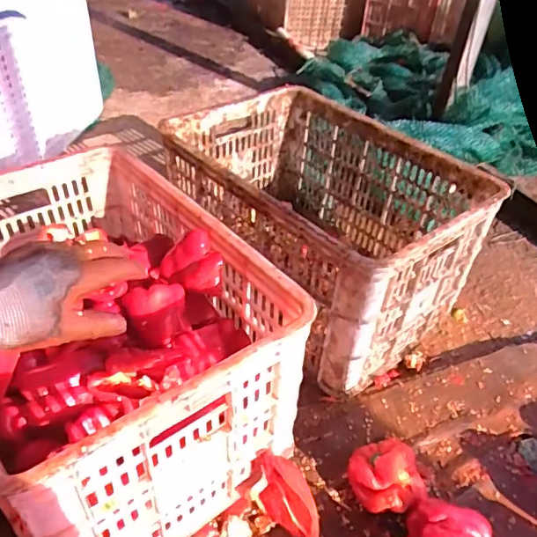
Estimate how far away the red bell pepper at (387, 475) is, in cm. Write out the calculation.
Endpoints: (348, 479), (423, 479)
Physical size ≈ 10.2 cm
Size in the image = 423 − 348 = 75 px
Focal length ≈ 500 px
Distance = focal length × physical size ÷ size in the image = 500 × 10.2 ÷ 75 = 68.0 cm
